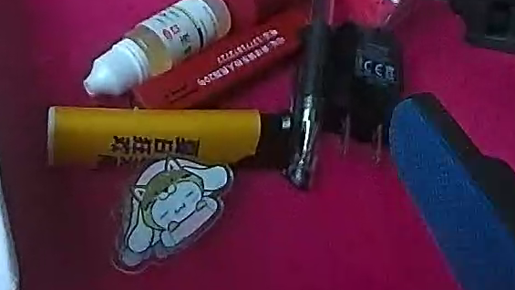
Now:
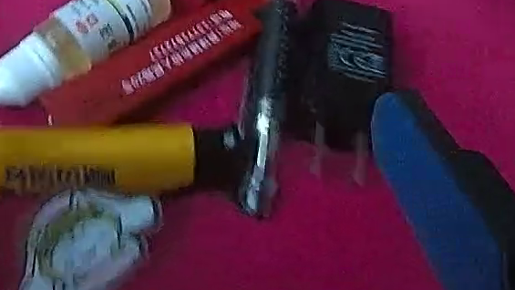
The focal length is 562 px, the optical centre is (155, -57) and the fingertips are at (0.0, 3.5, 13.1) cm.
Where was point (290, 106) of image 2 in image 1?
[326, 104]
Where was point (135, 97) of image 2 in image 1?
[207, 90]
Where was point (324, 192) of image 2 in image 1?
[352, 172]
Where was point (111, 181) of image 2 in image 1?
[196, 152]
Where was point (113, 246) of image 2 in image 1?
[198, 203]
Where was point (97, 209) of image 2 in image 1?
[186, 172]
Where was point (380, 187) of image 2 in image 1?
[393, 171]
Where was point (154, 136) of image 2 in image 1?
[229, 117]
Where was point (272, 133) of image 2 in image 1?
[313, 123]
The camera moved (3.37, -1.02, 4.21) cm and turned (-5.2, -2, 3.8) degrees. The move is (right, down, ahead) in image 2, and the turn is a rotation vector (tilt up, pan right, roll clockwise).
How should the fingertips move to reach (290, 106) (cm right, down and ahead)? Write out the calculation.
Same point in image 1: (326, 104)
Lens distortion: large, but it has little effect on this depth
With the camera's turn undone = (326, 104) rotated by (5.2, 2, -3.8) degrees = (352, 39)
Parallax in y = 39 - 106 = -67 px
Pixels from centre = 39 - (-57) = 96 px
Depth = (focal length × move down - pixels from centre × move ahead) / parallax = (562 × (-1.02) - 96 × 4.21) / (-67) = (-573.24 - 404.16) / (-67) = -977.4 / (-67) = 14.6 cm
Right of the camera ≈ 3.7 cm
Down from the camera ≈ 4.5 cm
From the fingertips = (right, down, depth) - fingertips = (3.7, 4.5, 14.6) - (0.0, 3.5, 13.1) = (3.7, 1.0, 1.5) cm
If I closed now, would that point be between the fingertips? maybe
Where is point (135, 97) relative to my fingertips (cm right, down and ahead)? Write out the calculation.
Same point in image 1: (207, 90)
Lens distortion: small
With the camera's turn undone = (207, 90) rotated by (5.2, 2, -3.8) degrees = (234, 33)
Parallax in x = 234 - 135 = 99 px
Pixels from centre = 234 - 155 = 79 px
Depth = (focal length × move right - pixels from centre × move ahead) / parallax = (562 × 3.37 - 79 × 4.21) / 99 = (1893.94 - 332.59) / 99 = 1561.35 / 99 = 15.8 cm
Right of the camera ≈ -0.6 cm
Down from the camera ≈ 4.5 cm
From the fingertips = (right, down, depth) - fingertips = (-0.6, 4.5, 15.8) - (0.0, 3.5, 13.1) = (-0.6, 1.0, 2.7) cm
If I closed now, would that point be between the fingertips? no
